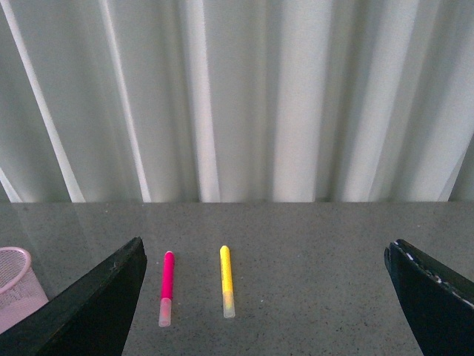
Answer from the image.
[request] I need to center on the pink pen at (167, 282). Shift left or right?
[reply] Left
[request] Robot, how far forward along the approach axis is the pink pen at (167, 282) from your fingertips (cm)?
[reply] About 23.0 cm
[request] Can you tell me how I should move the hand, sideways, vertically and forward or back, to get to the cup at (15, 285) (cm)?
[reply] Left by 26.4 cm, then down by 20.3 cm, then forward by 15.5 cm
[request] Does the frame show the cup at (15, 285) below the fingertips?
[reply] Yes
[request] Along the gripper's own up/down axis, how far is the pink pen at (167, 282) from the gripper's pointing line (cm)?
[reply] Down by 28.2 cm
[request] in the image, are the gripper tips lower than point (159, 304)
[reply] No
